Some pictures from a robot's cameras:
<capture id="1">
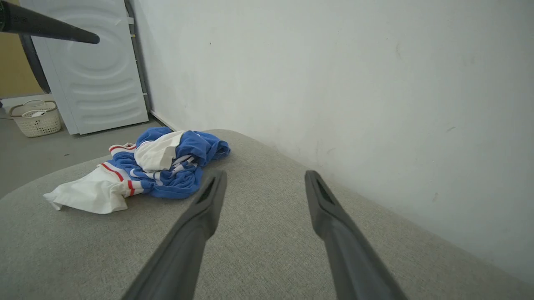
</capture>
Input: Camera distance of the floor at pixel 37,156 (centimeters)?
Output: 109
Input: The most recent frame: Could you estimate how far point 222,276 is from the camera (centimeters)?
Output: 20
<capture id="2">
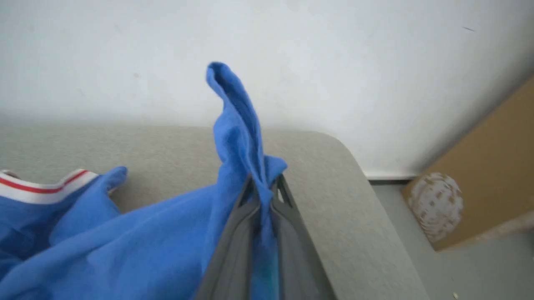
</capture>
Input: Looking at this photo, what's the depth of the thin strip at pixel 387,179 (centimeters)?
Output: 76
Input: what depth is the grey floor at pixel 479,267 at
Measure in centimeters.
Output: 62
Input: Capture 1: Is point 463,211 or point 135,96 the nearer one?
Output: point 463,211
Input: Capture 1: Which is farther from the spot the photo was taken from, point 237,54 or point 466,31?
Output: point 237,54
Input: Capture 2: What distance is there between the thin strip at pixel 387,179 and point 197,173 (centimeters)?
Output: 73
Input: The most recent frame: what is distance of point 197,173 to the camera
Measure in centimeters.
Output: 31
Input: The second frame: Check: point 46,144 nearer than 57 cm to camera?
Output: Yes
